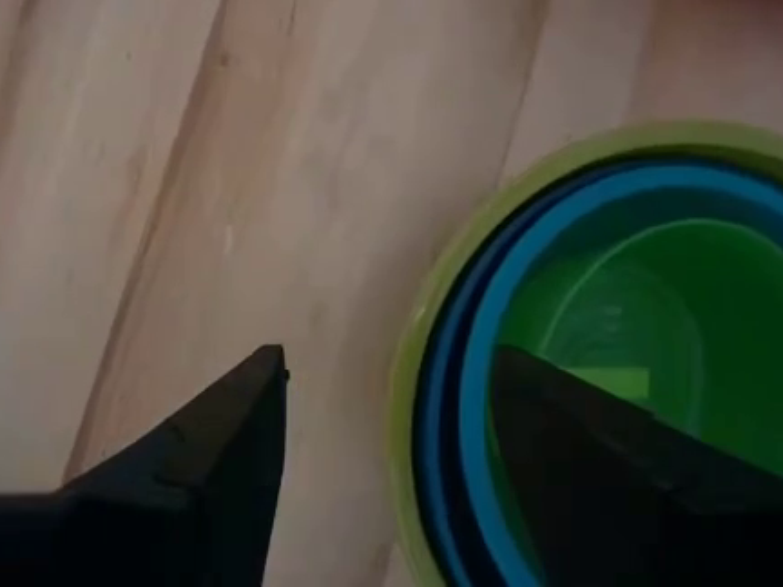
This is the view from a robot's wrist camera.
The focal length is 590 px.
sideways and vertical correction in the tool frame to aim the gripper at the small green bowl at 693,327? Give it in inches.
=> Right: 4.8 in, then down: 1.6 in.
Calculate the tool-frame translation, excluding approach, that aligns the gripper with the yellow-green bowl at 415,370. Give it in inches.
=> Right: 0.5 in, then down: 1.4 in.
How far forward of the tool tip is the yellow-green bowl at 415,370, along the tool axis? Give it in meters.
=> 0.060 m.
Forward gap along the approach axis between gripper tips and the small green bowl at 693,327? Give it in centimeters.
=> 10.4 cm.
